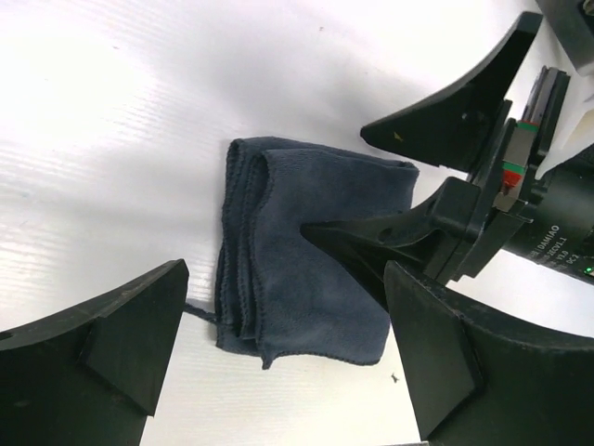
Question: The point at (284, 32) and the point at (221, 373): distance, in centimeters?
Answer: ~23.4cm

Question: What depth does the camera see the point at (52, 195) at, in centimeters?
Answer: ~19.2cm

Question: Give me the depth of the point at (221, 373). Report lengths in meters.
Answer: ~0.256m

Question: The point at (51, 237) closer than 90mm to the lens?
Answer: No

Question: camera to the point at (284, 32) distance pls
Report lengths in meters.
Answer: ~0.232m

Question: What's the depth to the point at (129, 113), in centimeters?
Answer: ~20.2cm

